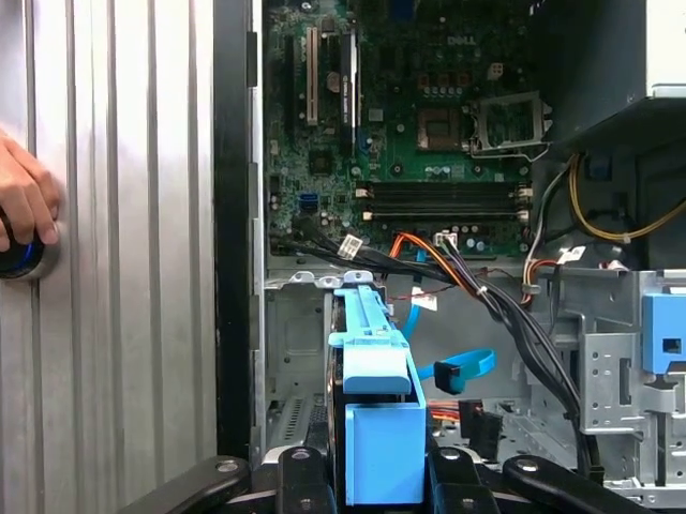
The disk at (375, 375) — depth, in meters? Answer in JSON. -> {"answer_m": 0.105}
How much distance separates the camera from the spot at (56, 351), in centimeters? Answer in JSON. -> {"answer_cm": 41.4}
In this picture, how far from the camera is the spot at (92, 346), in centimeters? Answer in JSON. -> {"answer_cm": 41.4}
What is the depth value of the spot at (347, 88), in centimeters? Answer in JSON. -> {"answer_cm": 32.5}
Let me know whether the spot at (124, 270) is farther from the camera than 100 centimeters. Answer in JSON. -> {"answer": false}
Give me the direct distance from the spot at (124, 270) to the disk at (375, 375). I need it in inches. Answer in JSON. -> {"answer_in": 14.9}
